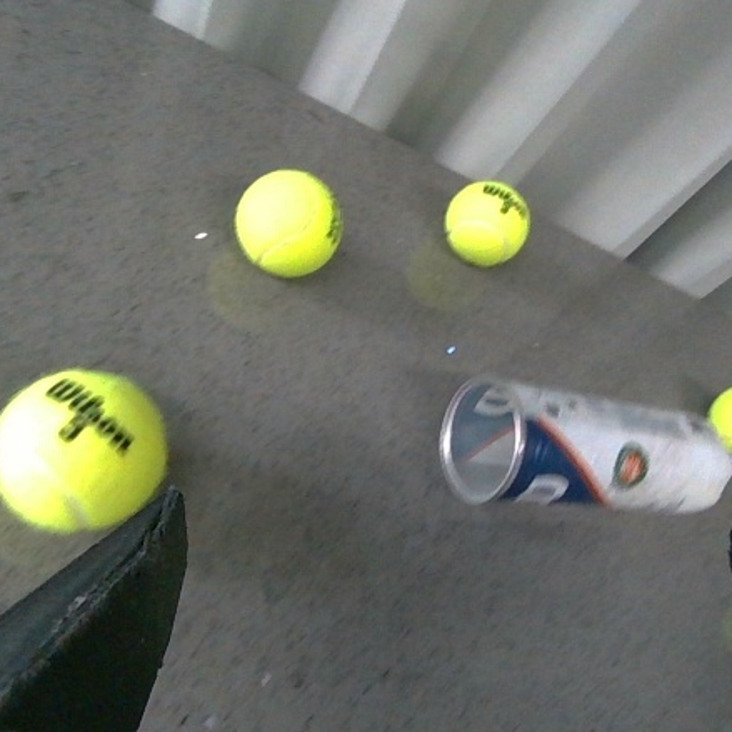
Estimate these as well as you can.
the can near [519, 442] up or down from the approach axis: Down.
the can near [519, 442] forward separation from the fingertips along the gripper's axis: 202 mm.
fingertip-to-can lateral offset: Right by 57 mm.
